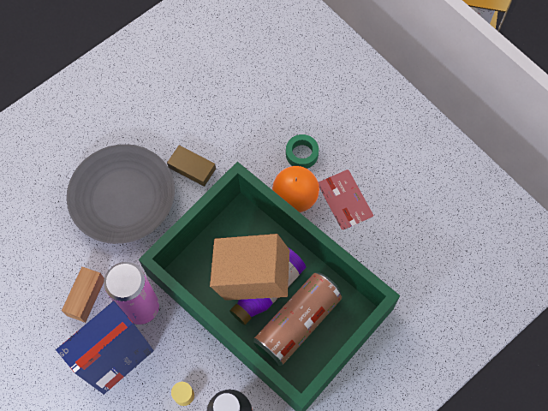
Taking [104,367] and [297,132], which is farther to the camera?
[297,132]

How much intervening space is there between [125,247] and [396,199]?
1.355 ft

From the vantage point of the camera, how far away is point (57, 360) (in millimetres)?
1119

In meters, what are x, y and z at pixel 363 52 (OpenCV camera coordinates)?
(0.146, -0.250, 1.301)

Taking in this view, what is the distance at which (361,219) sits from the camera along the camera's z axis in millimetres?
1191

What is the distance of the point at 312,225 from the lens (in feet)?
3.64

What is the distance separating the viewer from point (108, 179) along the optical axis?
1.22 meters

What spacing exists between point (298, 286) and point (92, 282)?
0.29 metres

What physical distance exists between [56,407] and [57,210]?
0.962 ft

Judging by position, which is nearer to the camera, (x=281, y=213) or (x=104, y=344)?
(x=104, y=344)

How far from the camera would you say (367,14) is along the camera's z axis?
56.34 inches

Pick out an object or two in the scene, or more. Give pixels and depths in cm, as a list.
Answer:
- box [105,348]: 96.4 cm
- plate [120,193]: 120.9 cm

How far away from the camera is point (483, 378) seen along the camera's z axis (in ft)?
5.97

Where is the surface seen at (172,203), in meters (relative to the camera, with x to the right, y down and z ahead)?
(-0.151, -0.003, 1.180)

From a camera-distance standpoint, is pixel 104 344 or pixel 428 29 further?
pixel 428 29

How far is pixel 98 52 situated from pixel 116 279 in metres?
0.46

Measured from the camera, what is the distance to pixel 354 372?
1.11 meters

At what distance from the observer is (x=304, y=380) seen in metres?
1.10
